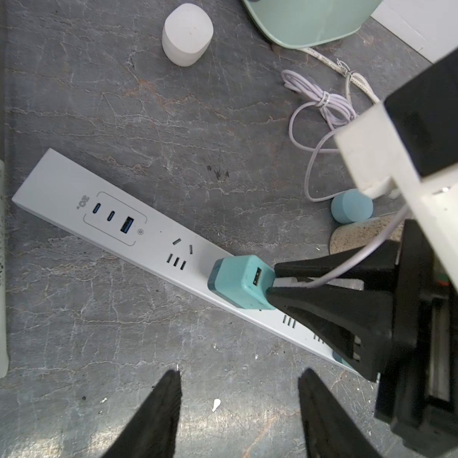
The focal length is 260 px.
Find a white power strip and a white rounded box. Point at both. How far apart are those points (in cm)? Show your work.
White power strip: pixel (64, 194), depth ≈ 18.6 cm
White rounded box: pixel (187, 33), depth ≈ 25.8 cm
Difference across the image ≈ 17.8 cm
Depth difference = 25.8 - 18.6 = 7.2 cm
Total distance = √(difference across the image² + depth difference²) = √(17.8² + 7.2²) = 19.2 cm
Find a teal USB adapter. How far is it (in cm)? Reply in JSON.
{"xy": [237, 287], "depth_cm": 17.6}
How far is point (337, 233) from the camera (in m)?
0.331
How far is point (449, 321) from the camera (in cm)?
11.4
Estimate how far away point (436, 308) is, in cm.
11.8
